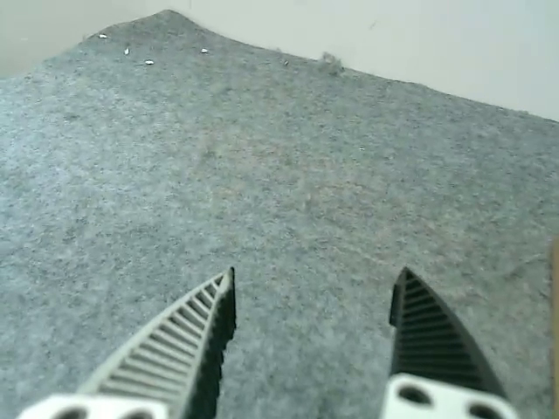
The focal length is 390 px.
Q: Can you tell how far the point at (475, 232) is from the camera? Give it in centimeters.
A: approximately 25.2 cm
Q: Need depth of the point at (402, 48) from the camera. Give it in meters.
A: approximately 0.400 m
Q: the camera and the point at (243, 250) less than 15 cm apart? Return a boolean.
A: false
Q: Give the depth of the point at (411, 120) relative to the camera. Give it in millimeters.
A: approximately 322 mm
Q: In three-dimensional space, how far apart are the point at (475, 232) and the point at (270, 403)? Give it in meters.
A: approximately 0.165 m
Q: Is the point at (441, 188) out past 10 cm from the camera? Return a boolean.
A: true
